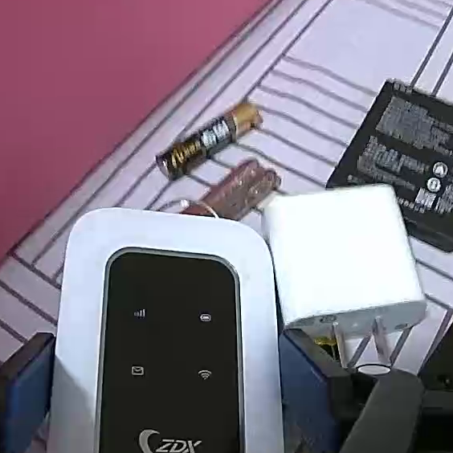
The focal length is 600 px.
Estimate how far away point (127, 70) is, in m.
0.203
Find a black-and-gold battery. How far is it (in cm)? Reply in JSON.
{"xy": [210, 140], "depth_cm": 21.4}
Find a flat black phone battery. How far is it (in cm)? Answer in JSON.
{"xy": [414, 161], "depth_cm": 20.1}
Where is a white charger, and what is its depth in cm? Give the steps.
Position in the image: (342, 257)
Endpoints: (325, 189), (360, 333)
Span in pixels = sqrt((360 - 325)**2 + (333 - 189)**2) = 148 px
Physical span ~ 4.5 cm
Depth = focal length * physical span / span in pixels = 600 * 4.5 / 148 = 18.2 cm
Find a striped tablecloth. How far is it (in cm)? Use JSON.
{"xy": [414, 8], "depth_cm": 26.2}
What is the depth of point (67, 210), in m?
0.211
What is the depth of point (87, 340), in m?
0.126
